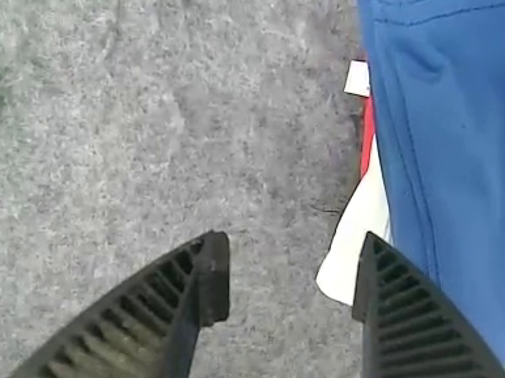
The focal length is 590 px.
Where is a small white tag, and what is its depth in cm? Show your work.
Position in the image: (357, 85)
Endpoints: (356, 95), (362, 61)
Size in pixels = √((362 − 356)² + (95 − 61)²) = 35 px
Actual size ≈ 1.5 cm
Depth = focal length × actual size / size in pixels = 590 × 1.5 / 35 = 25.3 cm
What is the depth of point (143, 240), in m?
0.265
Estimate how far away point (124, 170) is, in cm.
26.0
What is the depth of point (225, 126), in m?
0.263
